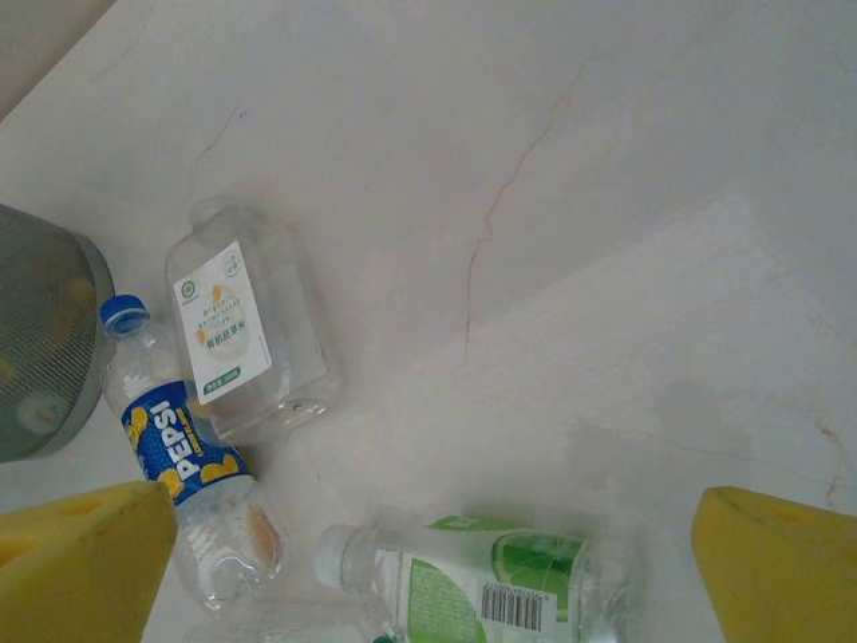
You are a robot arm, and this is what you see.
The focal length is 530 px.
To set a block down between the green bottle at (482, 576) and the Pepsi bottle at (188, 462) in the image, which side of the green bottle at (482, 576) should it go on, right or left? left
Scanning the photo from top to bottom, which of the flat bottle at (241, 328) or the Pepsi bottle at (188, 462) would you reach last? the Pepsi bottle
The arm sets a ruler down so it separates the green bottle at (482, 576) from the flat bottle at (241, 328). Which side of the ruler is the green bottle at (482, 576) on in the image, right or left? right
